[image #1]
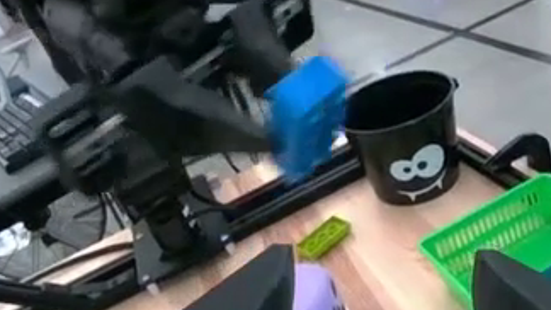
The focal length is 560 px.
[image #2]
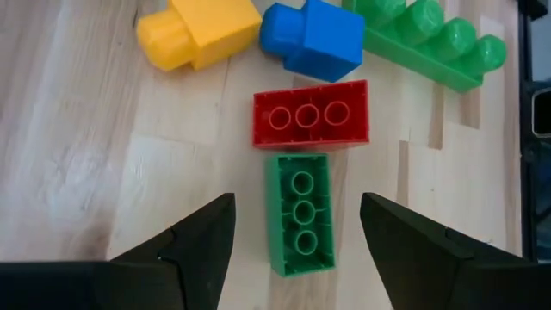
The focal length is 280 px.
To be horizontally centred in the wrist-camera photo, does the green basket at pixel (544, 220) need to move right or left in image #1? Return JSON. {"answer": "left"}
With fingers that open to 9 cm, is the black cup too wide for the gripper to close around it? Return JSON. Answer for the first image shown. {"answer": true}
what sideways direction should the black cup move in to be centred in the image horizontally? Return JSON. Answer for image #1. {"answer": "left"}
